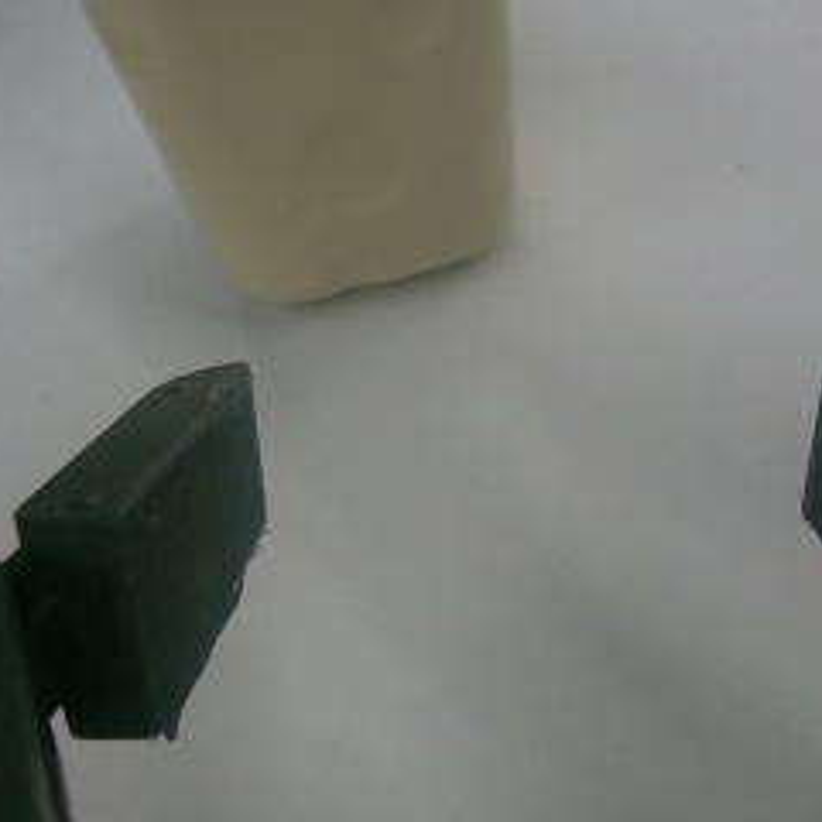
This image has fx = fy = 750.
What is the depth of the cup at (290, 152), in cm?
16.8
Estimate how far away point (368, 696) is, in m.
0.146
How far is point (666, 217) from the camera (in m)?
0.213
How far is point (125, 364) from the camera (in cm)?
19.7
